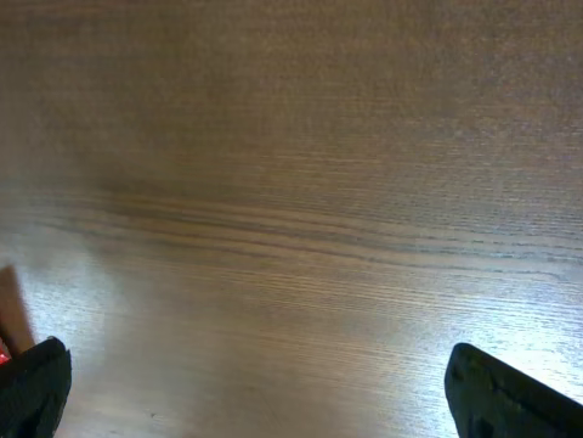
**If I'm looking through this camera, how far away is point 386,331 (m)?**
Around 0.289 m.

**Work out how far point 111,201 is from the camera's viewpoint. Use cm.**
Point 111,201 sits about 29.5 cm away.

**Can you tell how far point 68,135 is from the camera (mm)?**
Somewhere near 286 mm.

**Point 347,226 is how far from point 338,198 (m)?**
They're about 0.021 m apart.

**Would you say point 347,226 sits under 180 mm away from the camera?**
no

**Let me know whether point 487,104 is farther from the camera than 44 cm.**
no

